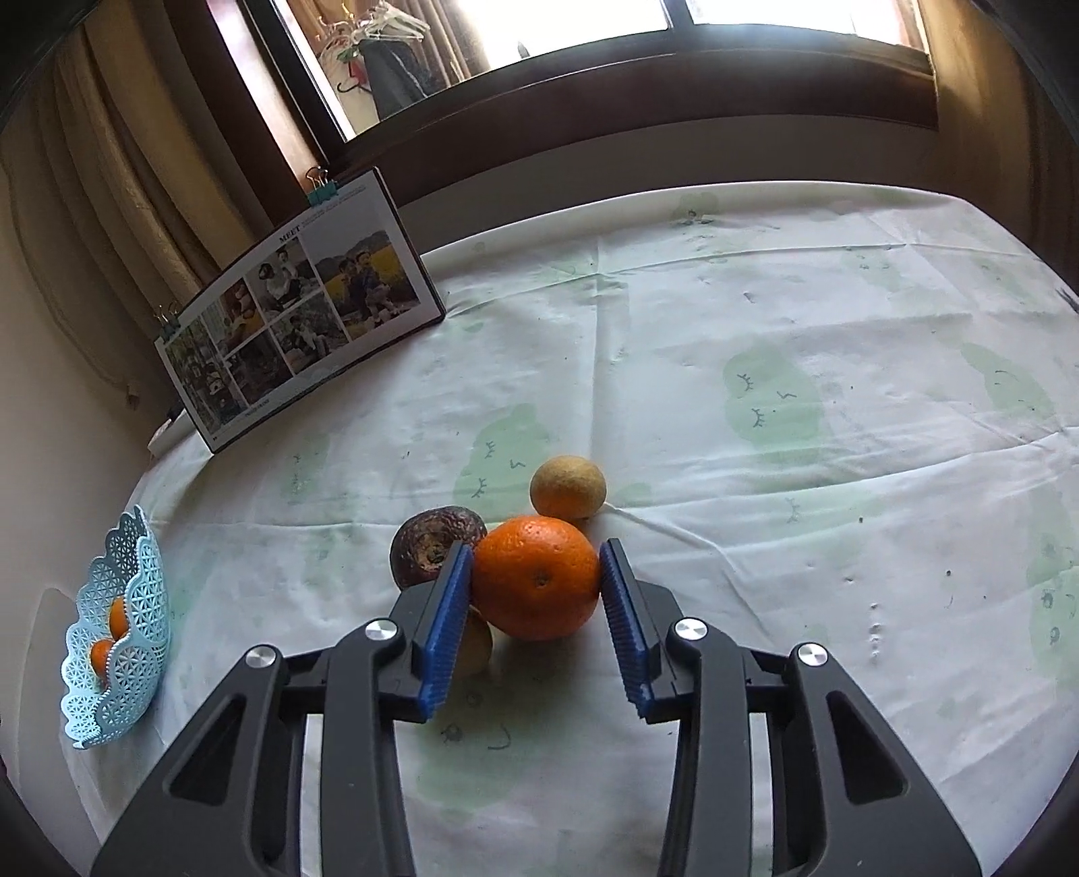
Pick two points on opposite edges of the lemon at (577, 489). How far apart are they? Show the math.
True span: about 2.7 cm
Opposite edges: (531, 478), (606, 497)
Apparent span = sqrt((606 - 531)^2 + (497 - 478)^2) = 77 px
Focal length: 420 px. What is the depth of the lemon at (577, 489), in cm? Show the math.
Distance from the camera = focal length * true span / apparent span = 420 * 2.7 / 77 = 14.7 cm
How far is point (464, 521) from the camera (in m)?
0.148
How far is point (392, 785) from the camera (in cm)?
4.3
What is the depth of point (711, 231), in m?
0.272
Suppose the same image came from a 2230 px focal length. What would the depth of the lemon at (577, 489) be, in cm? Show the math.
Distance from the camera = focal length * true span / apparent span = 2230 * 2.7 / 77 = 78.2 cm
